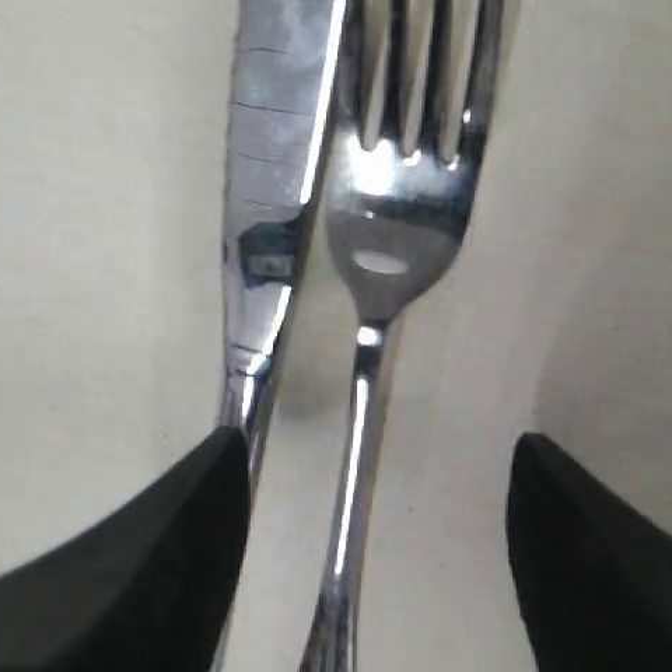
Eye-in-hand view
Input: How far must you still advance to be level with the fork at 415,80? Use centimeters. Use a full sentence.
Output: Counting only the direction the gripper points, the fork at 415,80 is ahead of the jaw tips by 1.7 centimeters.
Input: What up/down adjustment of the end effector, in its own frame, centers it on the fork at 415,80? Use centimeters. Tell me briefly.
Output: Move 6.9 centimeters up.
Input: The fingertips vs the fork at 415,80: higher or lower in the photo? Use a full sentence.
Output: In the photo, the fingertips appear lower than the fork at 415,80.
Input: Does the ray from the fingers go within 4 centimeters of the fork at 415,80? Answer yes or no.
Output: No
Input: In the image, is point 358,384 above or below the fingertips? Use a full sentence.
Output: Point 358,384 appears above the fingertips in the image.
